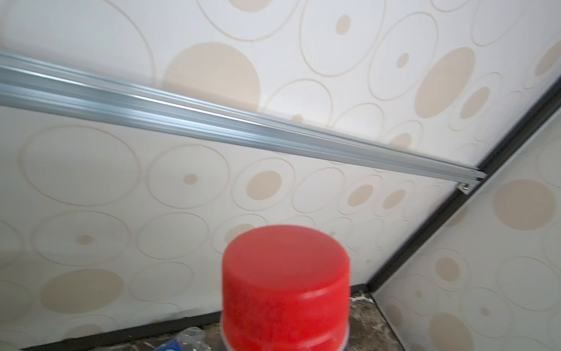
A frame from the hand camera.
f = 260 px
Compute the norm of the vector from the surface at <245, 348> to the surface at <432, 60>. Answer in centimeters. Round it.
about 42 centimeters
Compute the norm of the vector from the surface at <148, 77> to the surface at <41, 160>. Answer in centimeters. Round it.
about 14 centimeters
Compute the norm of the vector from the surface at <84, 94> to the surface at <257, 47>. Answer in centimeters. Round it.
about 16 centimeters
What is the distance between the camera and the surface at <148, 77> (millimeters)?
about 246 millimeters
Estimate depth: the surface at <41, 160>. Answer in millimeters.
about 258 millimeters
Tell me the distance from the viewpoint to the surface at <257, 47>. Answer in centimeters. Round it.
about 27 centimeters
